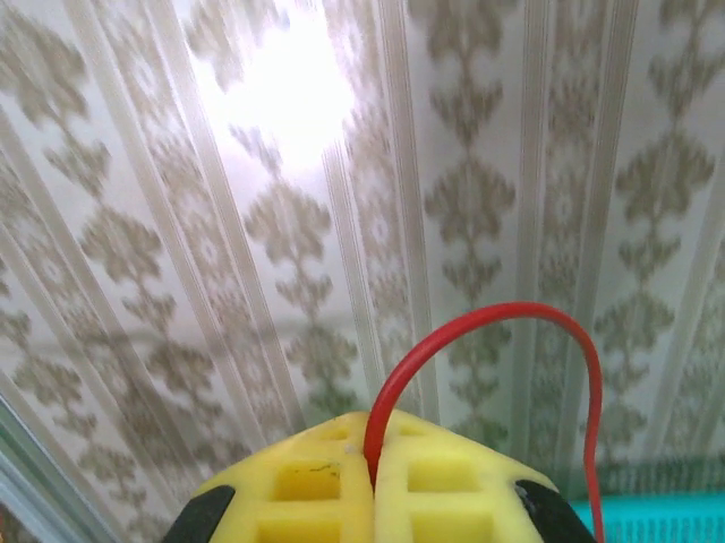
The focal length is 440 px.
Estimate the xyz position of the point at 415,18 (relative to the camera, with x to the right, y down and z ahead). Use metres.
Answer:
(0.030, -0.158, 0.272)

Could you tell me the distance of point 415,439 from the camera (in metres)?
0.08

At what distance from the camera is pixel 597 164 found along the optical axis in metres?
0.32

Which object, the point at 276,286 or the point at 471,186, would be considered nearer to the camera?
the point at 471,186

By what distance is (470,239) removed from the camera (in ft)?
1.15

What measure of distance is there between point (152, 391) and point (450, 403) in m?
0.30

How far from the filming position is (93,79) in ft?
0.97

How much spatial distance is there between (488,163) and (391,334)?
0.564ft

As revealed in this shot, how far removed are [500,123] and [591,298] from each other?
17.6 cm

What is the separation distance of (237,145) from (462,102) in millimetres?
161

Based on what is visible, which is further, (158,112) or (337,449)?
(158,112)

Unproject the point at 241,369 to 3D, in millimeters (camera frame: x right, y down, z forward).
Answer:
(-121, 95, 429)

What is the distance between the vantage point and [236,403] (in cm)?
45.4

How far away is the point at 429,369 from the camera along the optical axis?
0.42 meters

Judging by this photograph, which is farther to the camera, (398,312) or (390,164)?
(398,312)

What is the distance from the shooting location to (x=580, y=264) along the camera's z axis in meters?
0.36

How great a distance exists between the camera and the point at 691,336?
15.55 inches
